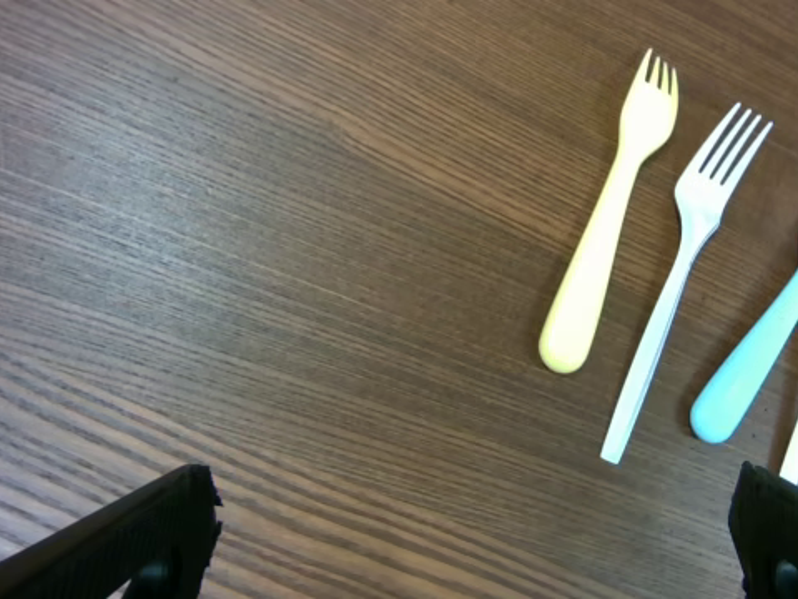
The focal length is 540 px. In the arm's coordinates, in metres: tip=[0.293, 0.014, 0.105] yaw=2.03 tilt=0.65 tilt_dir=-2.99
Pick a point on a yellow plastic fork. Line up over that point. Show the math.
Yellow plastic fork: pixel (650, 107)
Spot straight below the gripper: (403, 432)
Offset right in the picture ≈ 0.107 m
Offset up in the picture ≈ 0.146 m
Picture right, in the arm's axes = (cos(yaw), sin(yaw)) = (cos(2.03), sin(2.03)) = (-0.443, 0.896)
Picture up, in the arm's axes = (-sin(yaw), cos(yaw)) = (-0.896, -0.443)
Move = offset right × picture right + offset up × picture up = 0.107 × (-0.443, 0.896) + 0.146 × (-0.896, -0.443) = (-0.178, 0.031) m
Goal = tip + move = (0.293, 0.014) + (-0.178, 0.031) = (0.115, 0.045) m
Length of the move = √((-0.178)² + 0.031²) = 0.181 m
Lined up to begin with (within 0.02 m)? 0.181 ≥ 0.02, so no
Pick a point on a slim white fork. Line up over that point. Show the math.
Slim white fork: pixel (710, 180)
Spot straight below the gripper: (403, 432)
Offset right in the picture ≈ 0.140 m
Offset up in the picture ≈ 0.116 m
Picture right, in the arm's axes = (cos(yaw), sin(yaw)) = (cos(2.03), sin(2.03)) = (-0.443, 0.896)
Picture up, in the arm's axes = (-sin(yaw), cos(yaw)) = (-0.896, -0.443)
Move = offset right × picture right + offset up × picture up = 0.140 × (-0.443, 0.896) + 0.116 × (-0.896, -0.443) = (-0.166, 0.074) m
Goal = tip + move = (0.293, 0.014) + (-0.166, 0.074) = (0.127, 0.088) m
Length of the move = √((-0.166)² + 0.074²) = 0.182 m
Lined up to begin with (within 0.02 m)? 0.182 ≥ 0.02, so no
